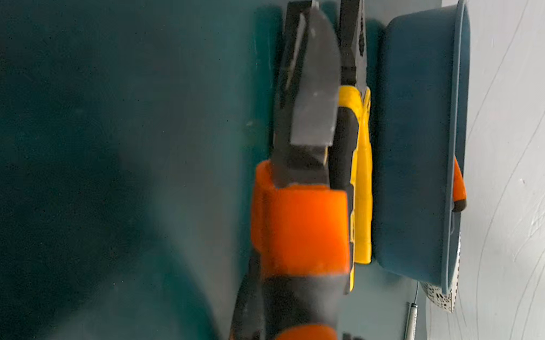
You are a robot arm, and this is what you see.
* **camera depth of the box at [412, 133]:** 0.286 m.
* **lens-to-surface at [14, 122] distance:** 0.079 m.
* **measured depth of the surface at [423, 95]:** 0.278 m.
